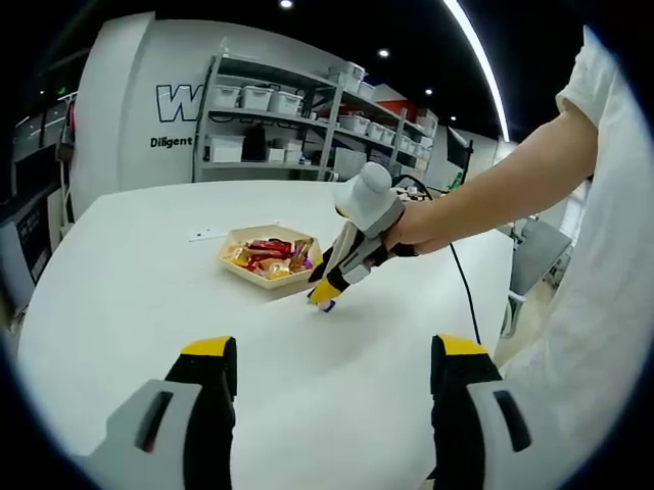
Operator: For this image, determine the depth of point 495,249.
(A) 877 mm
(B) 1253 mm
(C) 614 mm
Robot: A
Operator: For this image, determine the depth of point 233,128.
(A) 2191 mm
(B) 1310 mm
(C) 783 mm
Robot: A
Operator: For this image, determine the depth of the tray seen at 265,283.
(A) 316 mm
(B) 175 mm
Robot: A
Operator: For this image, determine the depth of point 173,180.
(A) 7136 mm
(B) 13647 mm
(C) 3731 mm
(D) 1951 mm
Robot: D
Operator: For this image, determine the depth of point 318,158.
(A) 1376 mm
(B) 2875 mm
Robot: B
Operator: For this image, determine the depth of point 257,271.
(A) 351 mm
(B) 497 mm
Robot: A
